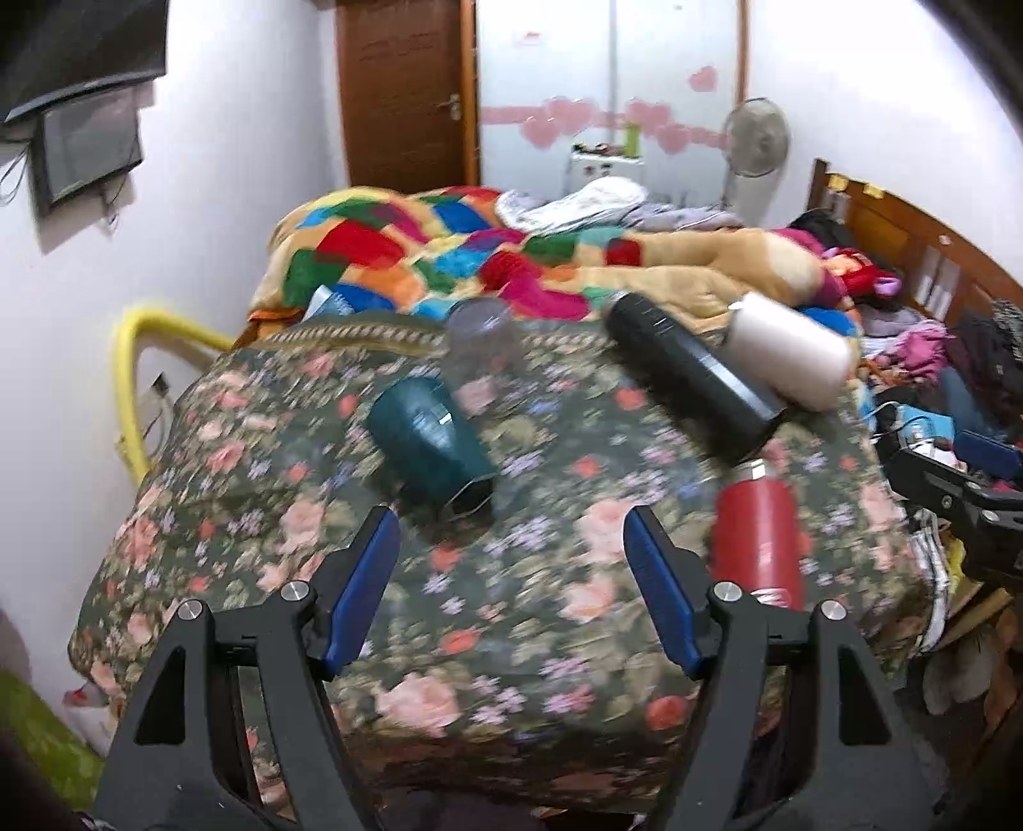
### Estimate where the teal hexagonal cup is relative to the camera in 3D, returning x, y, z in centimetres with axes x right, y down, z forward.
[-4.7, 2.0, 23.5]

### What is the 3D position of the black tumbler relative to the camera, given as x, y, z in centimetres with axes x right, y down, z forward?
[14.1, -2.2, 28.8]

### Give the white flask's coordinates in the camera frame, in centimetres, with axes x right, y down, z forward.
[25.3, -5.4, 29.1]

